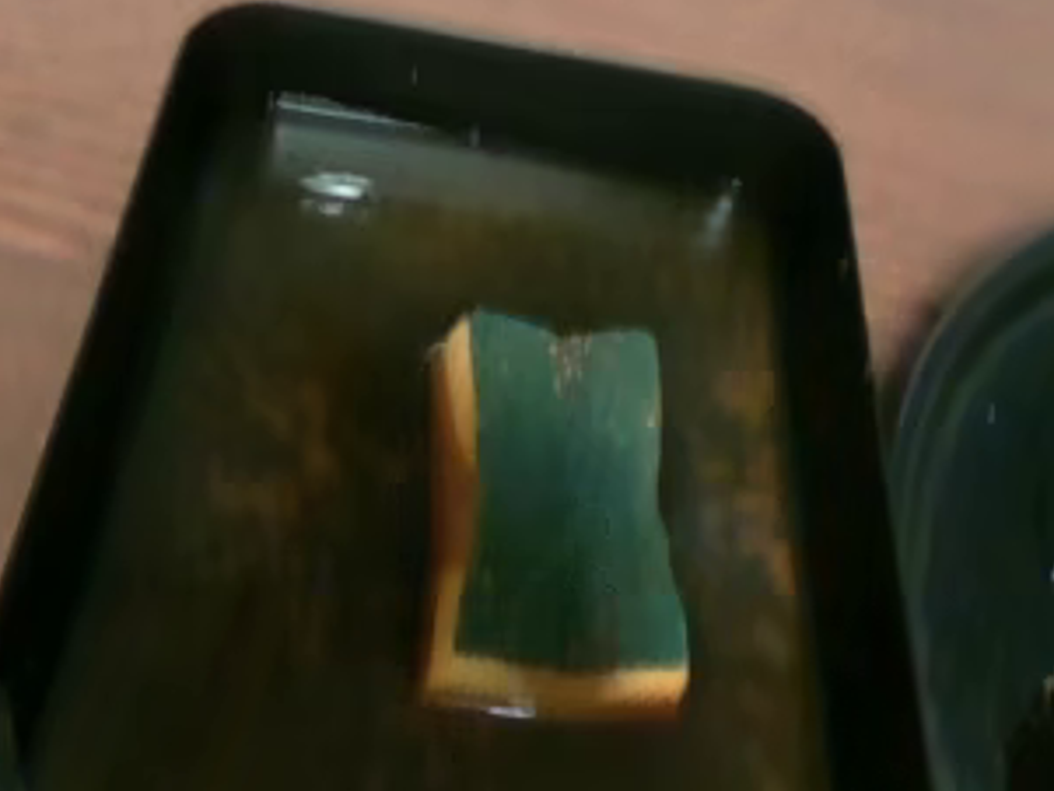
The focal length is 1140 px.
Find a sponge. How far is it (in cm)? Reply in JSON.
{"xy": [558, 621], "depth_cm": 23.8}
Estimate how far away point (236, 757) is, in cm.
23.7
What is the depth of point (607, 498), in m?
0.256
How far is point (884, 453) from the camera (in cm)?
27.1
